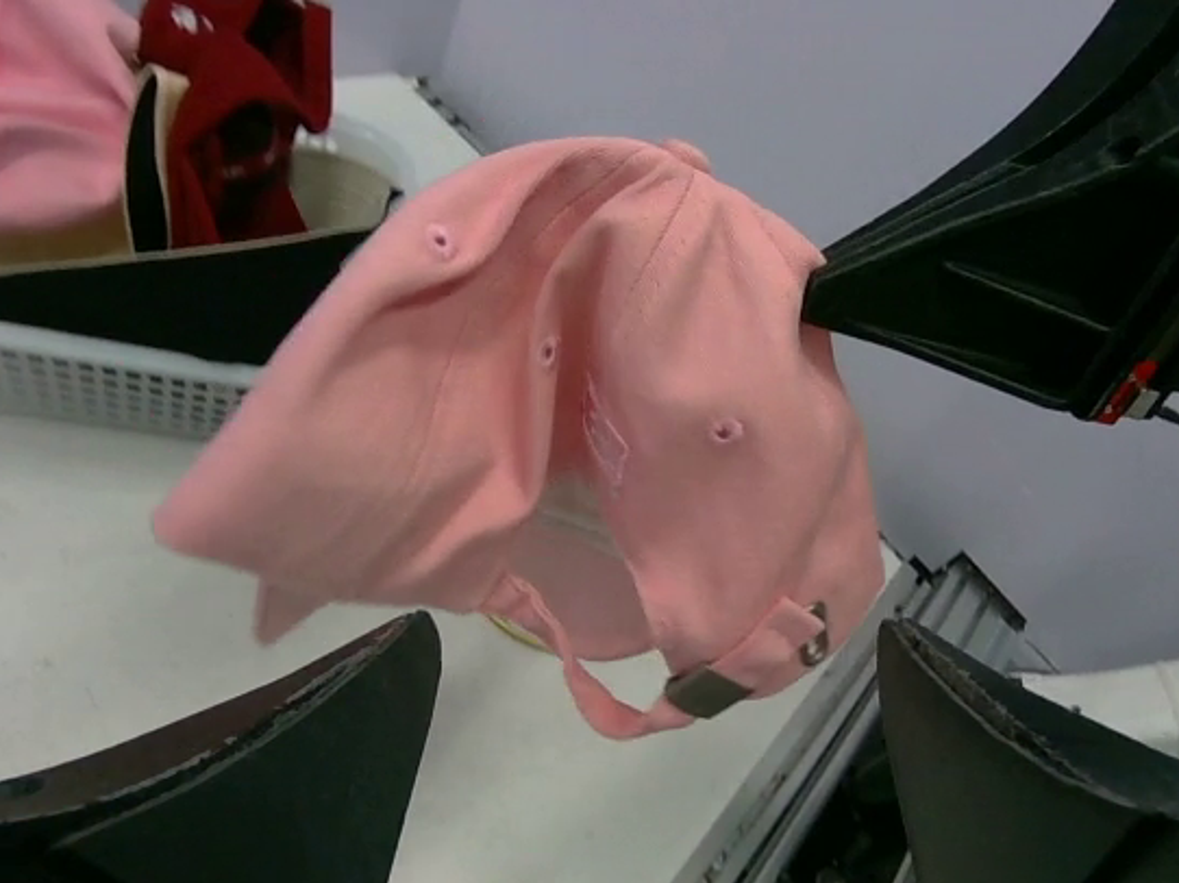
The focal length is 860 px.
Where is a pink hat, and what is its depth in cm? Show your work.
Position in the image: (555, 412)
Opposite edges: (336, 280), (814, 665)
Apparent size = √((814 − 336)² + (665 − 280)²) = 614 px
True size ≈ 14.4 cm
Distance = focal length × true size / apparent size = 860 × 14.4 / 614 = 20.2 cm
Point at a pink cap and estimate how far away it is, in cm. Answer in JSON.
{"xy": [68, 53], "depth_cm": 42.8}
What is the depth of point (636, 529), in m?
0.225
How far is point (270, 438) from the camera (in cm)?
17.4
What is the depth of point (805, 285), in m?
0.214
